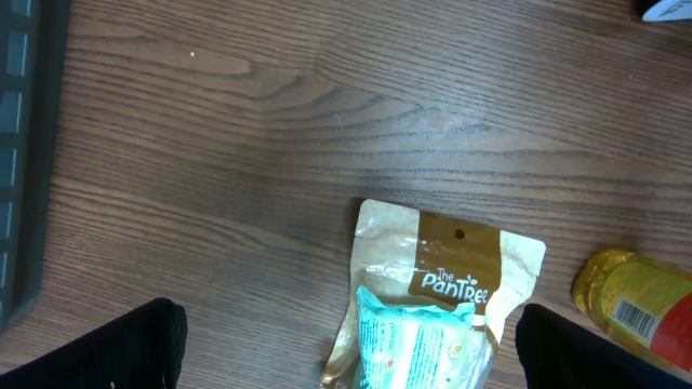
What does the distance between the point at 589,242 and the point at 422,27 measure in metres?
0.21

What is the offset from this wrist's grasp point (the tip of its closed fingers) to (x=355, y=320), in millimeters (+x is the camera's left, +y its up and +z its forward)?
(-7, -59, 166)

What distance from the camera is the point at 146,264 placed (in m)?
0.29

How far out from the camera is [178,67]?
26.3 centimetres

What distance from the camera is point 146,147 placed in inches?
10.71

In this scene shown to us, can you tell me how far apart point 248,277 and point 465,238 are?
17.3cm

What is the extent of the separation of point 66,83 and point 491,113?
32.4 centimetres

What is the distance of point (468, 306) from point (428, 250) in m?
0.05

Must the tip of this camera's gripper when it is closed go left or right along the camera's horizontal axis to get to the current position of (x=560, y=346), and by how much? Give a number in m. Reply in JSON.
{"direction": "right", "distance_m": 0.049}

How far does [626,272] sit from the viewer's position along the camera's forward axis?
0.24 m

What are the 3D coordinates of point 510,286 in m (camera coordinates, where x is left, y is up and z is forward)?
(-0.121, -0.068, 0.258)

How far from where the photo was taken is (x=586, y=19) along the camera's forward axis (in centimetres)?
25.2

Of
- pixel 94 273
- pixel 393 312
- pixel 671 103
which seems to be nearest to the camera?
pixel 393 312

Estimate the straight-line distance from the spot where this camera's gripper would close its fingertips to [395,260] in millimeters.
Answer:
151

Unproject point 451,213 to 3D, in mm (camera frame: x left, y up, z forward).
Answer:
(-82, -14, 275)

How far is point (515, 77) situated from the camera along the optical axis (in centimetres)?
25.9

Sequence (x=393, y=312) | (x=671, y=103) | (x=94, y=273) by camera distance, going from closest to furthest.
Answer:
(x=393, y=312) → (x=671, y=103) → (x=94, y=273)

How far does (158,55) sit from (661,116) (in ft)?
1.25

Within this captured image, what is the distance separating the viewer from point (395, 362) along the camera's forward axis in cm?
23.1

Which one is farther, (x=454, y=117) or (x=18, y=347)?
(x=18, y=347)

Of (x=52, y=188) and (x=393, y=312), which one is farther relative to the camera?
(x=52, y=188)

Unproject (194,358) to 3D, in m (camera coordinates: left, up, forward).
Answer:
(0.131, -0.139, 0.298)

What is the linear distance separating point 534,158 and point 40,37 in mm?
356

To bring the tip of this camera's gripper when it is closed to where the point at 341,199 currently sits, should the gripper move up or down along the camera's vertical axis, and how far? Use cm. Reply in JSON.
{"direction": "up", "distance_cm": 3.1}

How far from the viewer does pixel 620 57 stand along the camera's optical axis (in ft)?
0.84

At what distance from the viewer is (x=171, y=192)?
0.28 meters

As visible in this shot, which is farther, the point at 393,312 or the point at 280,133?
the point at 280,133
